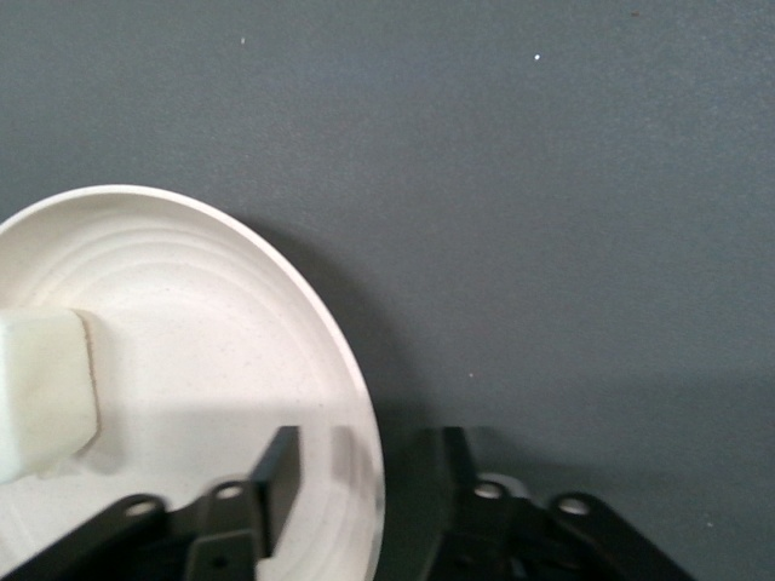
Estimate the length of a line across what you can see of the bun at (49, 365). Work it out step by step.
Real size ≈ 6.0 cm
Edges: (49, 309), (49, 469)
Apparent size = 469 - 309 = 160 px
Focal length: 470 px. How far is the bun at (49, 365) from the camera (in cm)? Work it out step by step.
Distance from the camera = focal length * real size / apparent size = 470 * 6.0 / 160 = 17.6 cm
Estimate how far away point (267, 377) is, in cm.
17.6
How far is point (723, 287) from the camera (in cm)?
14.7
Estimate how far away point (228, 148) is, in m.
0.181
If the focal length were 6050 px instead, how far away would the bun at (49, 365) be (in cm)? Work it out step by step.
Distance from the camera = focal length * real size / apparent size = 6050 * 6.0 / 160 = 226.9 cm
